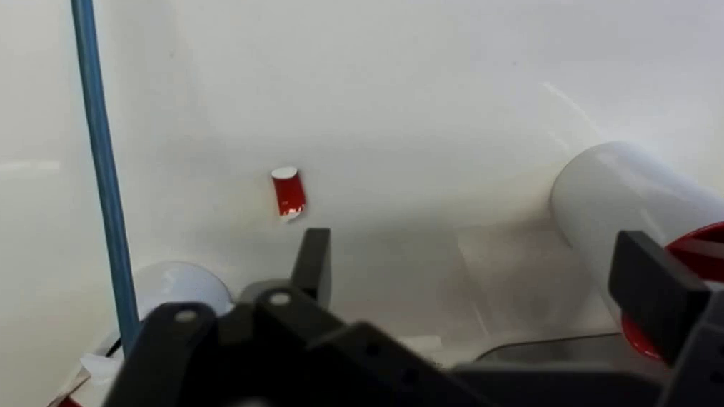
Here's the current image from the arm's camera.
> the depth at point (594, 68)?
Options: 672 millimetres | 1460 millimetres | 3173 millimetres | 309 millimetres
309 millimetres
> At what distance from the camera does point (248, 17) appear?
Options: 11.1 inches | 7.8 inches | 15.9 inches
11.1 inches
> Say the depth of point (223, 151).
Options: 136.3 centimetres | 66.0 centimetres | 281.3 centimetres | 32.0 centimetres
32.0 centimetres
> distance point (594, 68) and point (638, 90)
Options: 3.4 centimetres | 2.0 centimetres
3.4 centimetres
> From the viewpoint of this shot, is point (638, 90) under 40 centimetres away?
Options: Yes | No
Yes
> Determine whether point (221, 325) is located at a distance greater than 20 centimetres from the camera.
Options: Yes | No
No
